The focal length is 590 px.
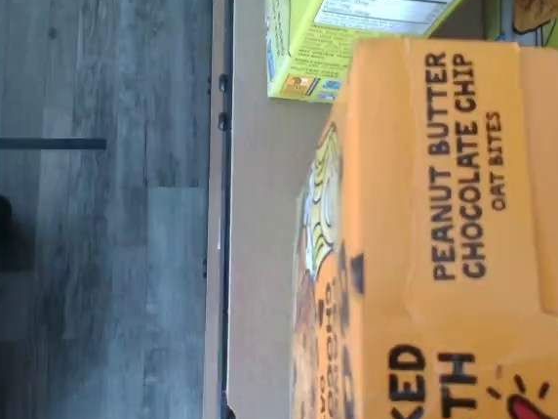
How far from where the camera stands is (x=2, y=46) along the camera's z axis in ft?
3.294

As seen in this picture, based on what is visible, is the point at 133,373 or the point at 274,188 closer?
the point at 274,188

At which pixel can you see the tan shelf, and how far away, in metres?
[256, 272], 0.260 metres

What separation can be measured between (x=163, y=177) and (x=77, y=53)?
260mm

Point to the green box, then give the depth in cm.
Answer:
[353, 28], 21.3 cm

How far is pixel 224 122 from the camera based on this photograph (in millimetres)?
289

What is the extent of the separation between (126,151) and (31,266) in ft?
0.770

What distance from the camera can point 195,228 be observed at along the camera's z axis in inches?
38.26

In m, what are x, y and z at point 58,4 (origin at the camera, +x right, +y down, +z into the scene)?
(-0.380, -0.351, 1.031)

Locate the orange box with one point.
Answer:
[451,243]

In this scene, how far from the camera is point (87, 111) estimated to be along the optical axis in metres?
0.994

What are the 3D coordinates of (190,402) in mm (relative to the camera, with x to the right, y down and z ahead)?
(-137, 300, 910)

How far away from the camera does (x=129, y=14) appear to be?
1041 mm

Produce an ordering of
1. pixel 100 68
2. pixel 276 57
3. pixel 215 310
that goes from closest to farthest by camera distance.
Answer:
pixel 276 57
pixel 215 310
pixel 100 68

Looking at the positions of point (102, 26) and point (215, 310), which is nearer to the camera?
point (215, 310)

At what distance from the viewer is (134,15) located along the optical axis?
1.042 m

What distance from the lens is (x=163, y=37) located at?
1038mm

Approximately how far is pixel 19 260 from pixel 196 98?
0.390 m

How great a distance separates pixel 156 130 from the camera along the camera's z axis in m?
1.000

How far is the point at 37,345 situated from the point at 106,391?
12.7 cm
